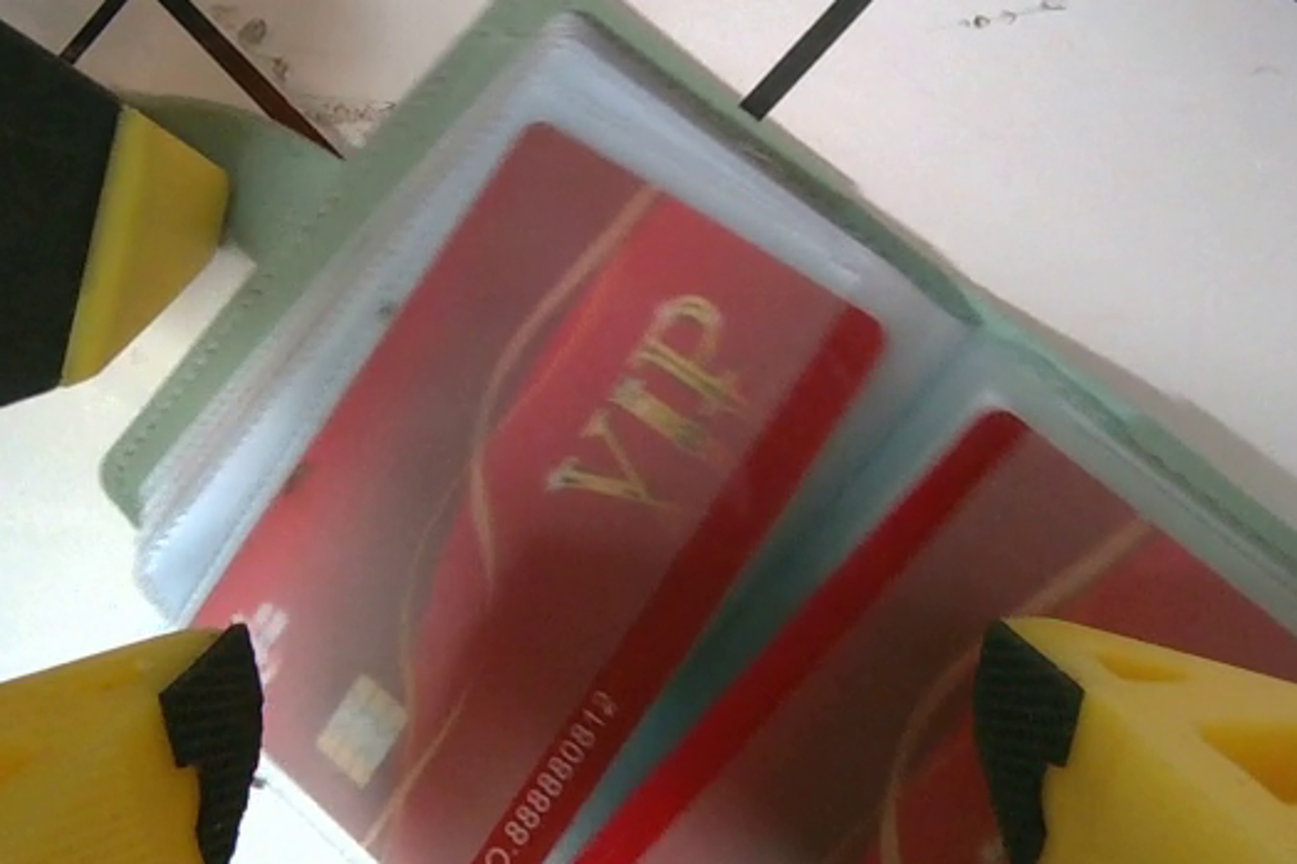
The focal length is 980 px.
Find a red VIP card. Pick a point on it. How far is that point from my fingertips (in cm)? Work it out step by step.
Where the fingertips would meet: pixel (615, 678), depth ≈ 9.3 cm
Red VIP card: pixel (602, 387), depth ≈ 11.7 cm
Ahead = object depth - fingertip depth = 11.7 - 9.3 = 2.4 cm
Right of the fingertips ≈ -0.1 cm
Down from the fingertips ≈ -2.6 cm
Total distance = sqrt(ahead^2 + right^2 + down^2) = sqrt(2.4^2 + (-0.1)^2 + (-2.6)^2) = 3.5 cm
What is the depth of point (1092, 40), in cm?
12.3
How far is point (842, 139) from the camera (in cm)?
13.0
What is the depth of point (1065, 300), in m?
0.119
